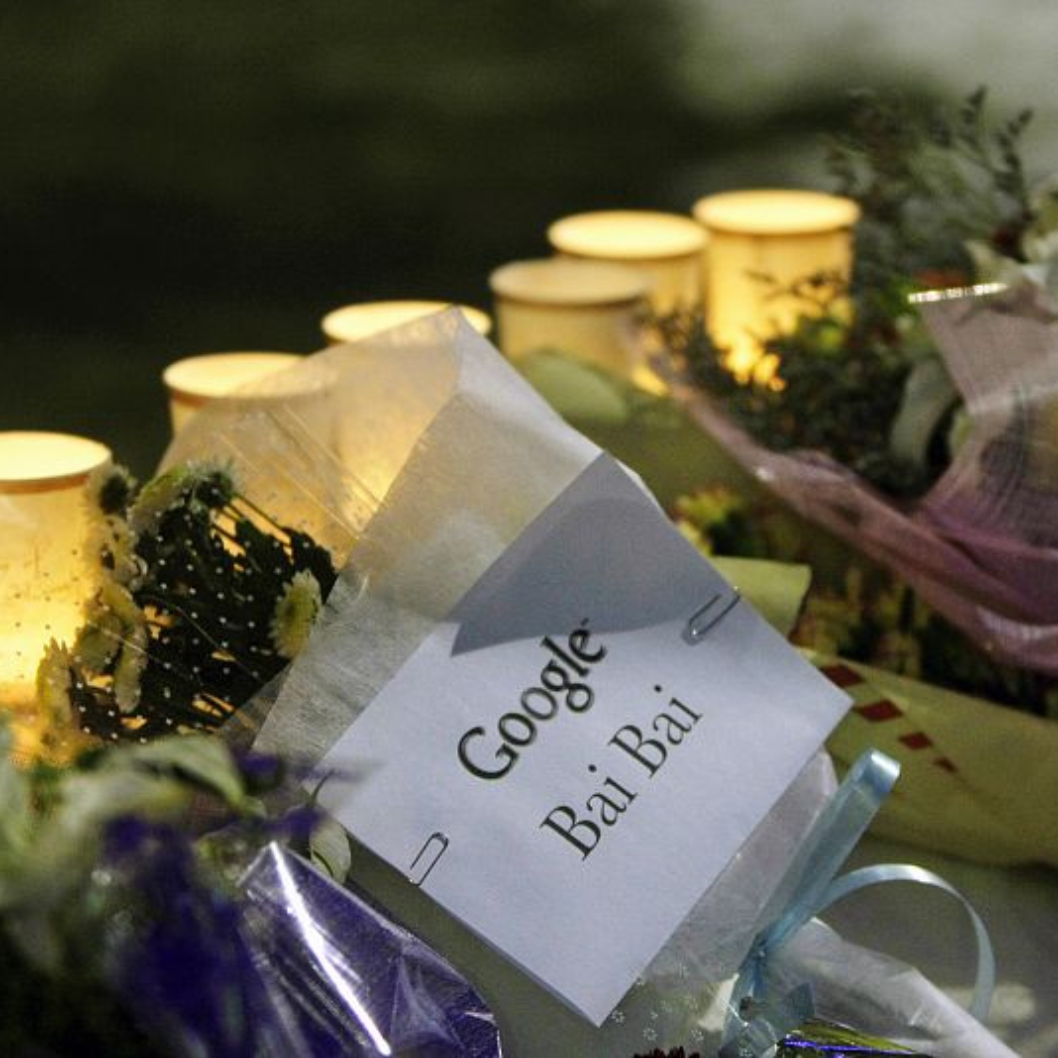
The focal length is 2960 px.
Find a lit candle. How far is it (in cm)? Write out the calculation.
Position in the image: (12, 551)
Edge pixels: (2, 702), (20, 432)
Size in the image = √((20 - 2)² + (702 - 432)²) = 271 px
True size ≈ 12.4 cm
Depth = focal length · true size / size in the image = 2960 · 12.4 / 271 = 135.4 cm
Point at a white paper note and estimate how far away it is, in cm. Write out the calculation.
Position in the image: (581, 741)
Edge pixels: (470, 924), (696, 555)
Size in the image = √((696 - 470)² + (924 - 555)²) = 433 px
True size ≈ 16.3 cm
Depth = focal length · true size / size in the image = 2960 · 16.3 / 433 = 111.4 cm
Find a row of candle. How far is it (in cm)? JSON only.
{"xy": [591, 321], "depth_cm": 165.2}
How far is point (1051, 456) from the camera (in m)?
1.376
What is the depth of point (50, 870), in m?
0.888
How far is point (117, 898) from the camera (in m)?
0.919
